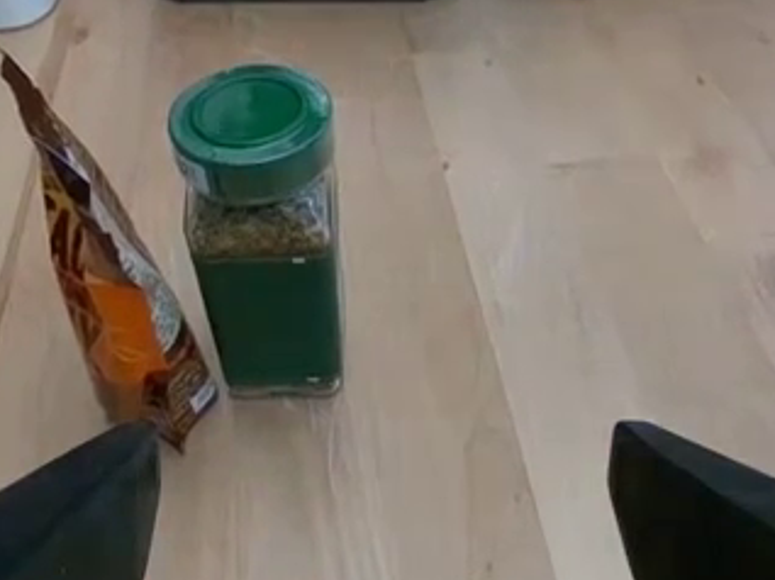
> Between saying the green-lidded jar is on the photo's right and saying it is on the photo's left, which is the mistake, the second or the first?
the first
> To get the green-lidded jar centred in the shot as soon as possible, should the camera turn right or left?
left
